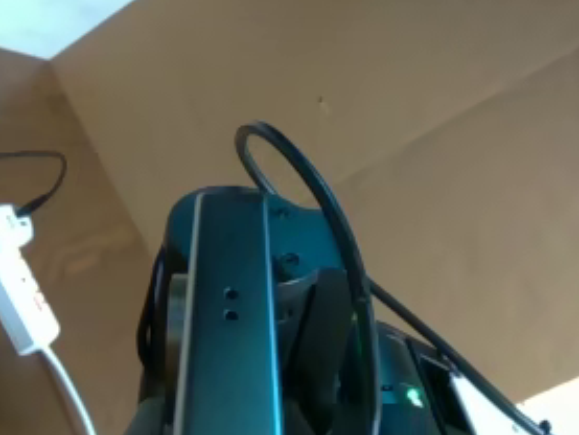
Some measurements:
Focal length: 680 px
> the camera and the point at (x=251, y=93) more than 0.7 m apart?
Yes.
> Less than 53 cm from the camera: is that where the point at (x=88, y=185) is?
No.
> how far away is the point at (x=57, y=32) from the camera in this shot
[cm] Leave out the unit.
99.8
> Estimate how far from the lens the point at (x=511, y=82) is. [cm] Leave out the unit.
93.4
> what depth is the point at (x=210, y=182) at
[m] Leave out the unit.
1.040
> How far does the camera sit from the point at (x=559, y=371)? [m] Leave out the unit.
0.966
